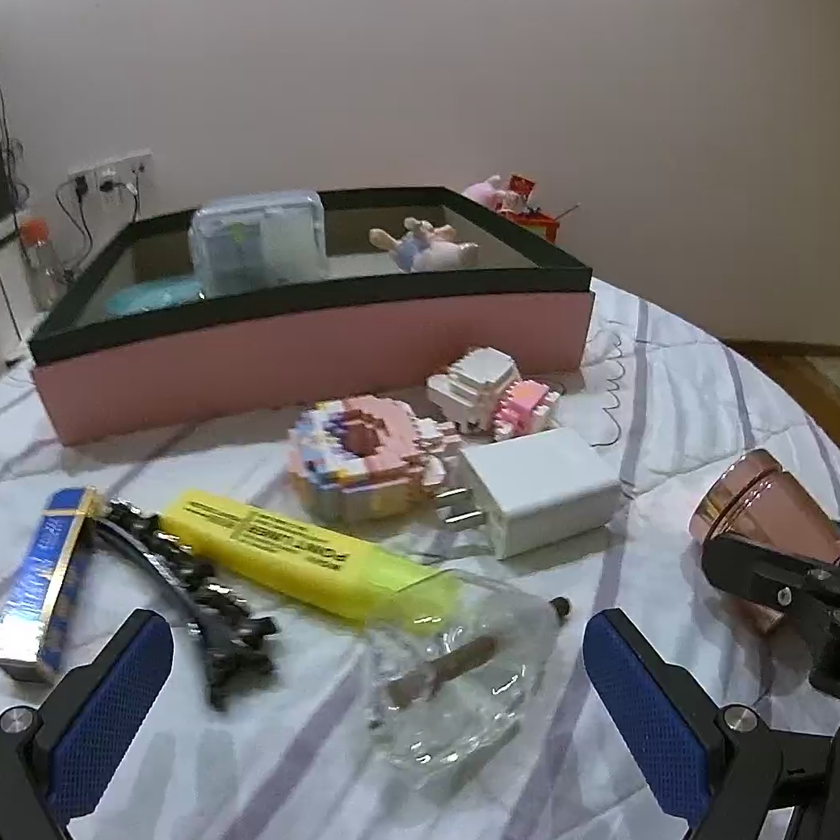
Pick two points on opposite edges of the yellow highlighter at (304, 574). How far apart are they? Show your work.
Actual span ≈ 2.5 cm
Edge pixels: (293, 603), (322, 528)
Span in the image = sqrt((322 - 293)^2 + (603 - 528)^2) = 80 px
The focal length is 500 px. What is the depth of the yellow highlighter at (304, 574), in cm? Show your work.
Depth = focal length * actual span / span in the image = 500 * 2.5 / 80 = 15.6 cm
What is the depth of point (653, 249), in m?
1.460
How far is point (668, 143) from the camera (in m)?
1.189
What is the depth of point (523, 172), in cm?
123.6
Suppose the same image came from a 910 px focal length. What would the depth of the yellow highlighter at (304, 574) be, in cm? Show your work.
Depth = focal length * actual span / span in the image = 910 * 2.5 / 80 = 28.4 cm
